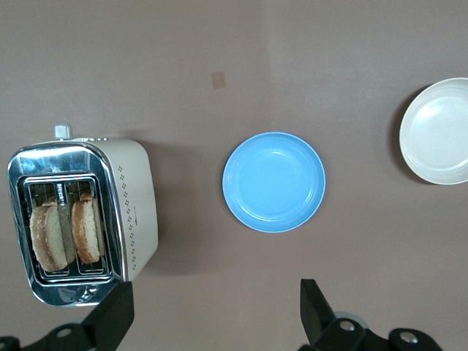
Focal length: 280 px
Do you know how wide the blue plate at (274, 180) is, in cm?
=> Best guess: 20.2 centimetres.
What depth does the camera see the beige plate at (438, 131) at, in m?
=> The camera is 0.535 metres from the beige plate at (438, 131).
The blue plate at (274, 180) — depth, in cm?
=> 56.6 centimetres, roughly.
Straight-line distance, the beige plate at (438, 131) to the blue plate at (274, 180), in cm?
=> About 32.5 centimetres.
